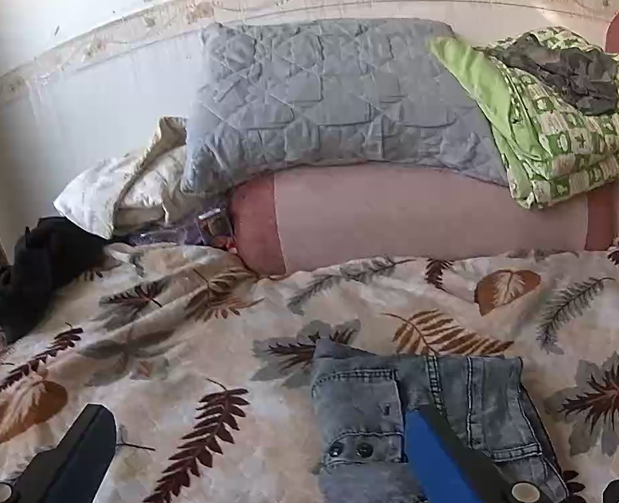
Between point <27, 217> and point <54, 336>, the one closer to the camera is point <54, 336>.
The direct distance between point <215, 267> and point <27, 217> works out to 82 centimetres.
The camera is separated from point <392, 55> by 73 centimetres.
The real-world distance between point <54, 336> and point <139, 293> is approximately 18 centimetres.
The z-distance from the camera to point <519, 21> is 80 centimetres.
From the viewpoint of this photo, point <139, 293> is 68 centimetres away.
From the lens, point <398, 212> is about 72 centimetres away.
Point <215, 267> has a depth from the camera of 73 centimetres.
